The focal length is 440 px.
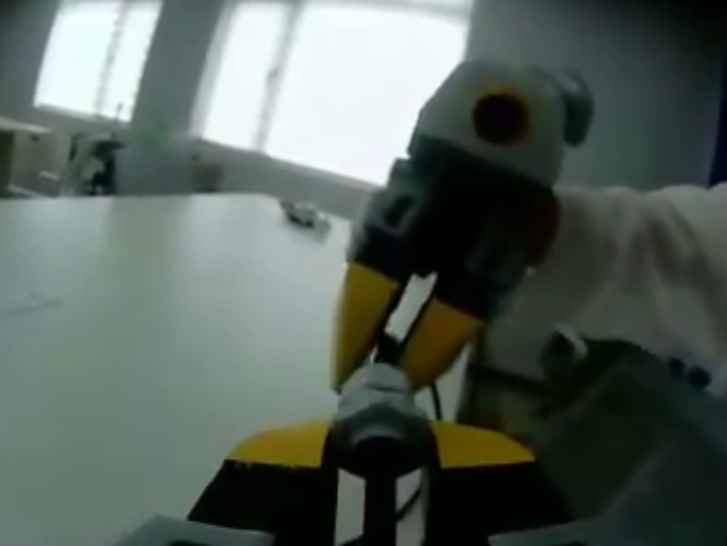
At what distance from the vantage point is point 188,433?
39.8 cm

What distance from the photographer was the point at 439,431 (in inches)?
4.02

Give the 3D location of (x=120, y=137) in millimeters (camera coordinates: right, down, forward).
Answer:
(-1940, -1022, 2953)

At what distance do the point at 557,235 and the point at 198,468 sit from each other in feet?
1.174

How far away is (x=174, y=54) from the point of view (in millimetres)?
2707

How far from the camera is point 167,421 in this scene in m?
0.404

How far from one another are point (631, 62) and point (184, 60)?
9.763 ft

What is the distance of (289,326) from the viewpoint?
0.728 metres

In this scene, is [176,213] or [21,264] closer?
[21,264]

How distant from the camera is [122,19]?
2799 mm

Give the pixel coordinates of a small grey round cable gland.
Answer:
[377,402]

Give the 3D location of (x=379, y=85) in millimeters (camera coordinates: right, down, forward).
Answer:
(93, -1101, 2405)

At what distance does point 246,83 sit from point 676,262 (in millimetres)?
2862

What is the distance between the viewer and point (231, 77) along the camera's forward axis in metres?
2.654

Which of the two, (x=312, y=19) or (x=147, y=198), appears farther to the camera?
(x=312, y=19)

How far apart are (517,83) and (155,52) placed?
3.433m

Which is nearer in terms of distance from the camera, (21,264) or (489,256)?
(489,256)

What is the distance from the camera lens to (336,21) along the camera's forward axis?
2391 mm
